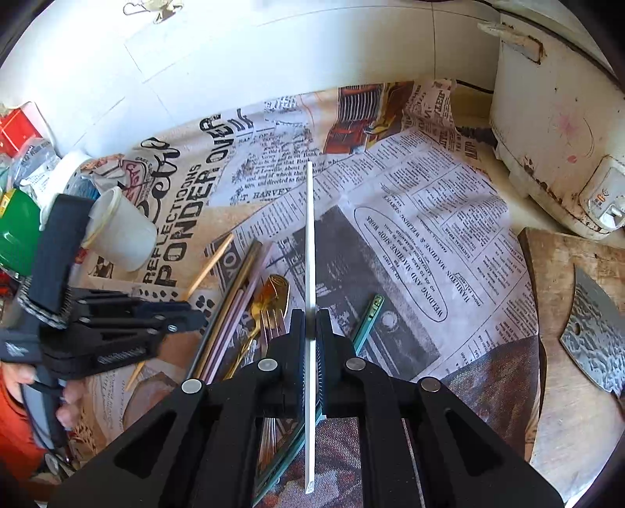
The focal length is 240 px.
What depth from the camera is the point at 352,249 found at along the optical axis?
0.702 ft

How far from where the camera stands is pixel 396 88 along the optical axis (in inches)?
10.28

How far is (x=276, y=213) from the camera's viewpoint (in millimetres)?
257

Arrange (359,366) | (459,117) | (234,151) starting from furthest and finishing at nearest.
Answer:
(234,151)
(459,117)
(359,366)

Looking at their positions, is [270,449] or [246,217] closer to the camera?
[270,449]

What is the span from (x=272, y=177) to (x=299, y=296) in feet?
0.524

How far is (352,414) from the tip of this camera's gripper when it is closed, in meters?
0.065

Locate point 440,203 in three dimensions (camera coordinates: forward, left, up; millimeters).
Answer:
(216, -139, 57)

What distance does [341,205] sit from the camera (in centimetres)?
24.0

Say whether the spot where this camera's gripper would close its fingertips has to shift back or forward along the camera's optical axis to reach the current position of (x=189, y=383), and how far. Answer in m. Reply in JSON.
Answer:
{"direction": "back", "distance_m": 0.063}

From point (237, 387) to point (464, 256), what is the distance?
20.7cm

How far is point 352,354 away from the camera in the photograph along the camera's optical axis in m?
0.088

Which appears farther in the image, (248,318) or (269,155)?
(269,155)

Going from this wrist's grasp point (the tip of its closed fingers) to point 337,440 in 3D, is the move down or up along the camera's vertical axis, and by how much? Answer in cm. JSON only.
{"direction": "down", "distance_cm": 10.3}

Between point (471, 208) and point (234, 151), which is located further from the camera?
point (234, 151)

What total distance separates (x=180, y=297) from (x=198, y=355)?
72mm

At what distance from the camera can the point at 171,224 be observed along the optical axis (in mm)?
302

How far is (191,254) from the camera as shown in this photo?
0.263 m

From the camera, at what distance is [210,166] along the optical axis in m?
0.340

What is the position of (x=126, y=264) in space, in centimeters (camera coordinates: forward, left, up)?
(26.7, 24.7, -0.8)

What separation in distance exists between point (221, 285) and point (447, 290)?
21.3 centimetres

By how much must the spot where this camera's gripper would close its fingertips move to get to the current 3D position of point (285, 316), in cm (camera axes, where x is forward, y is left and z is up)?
(6.8, 1.8, -1.2)

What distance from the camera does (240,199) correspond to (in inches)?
11.19

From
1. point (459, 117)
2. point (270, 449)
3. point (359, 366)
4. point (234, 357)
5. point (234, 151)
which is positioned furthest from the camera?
point (234, 151)

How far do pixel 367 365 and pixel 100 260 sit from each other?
474 mm

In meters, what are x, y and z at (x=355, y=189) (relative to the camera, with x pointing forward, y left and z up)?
(0.248, -0.054, 0.074)

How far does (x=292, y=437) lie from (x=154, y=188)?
0.439 meters
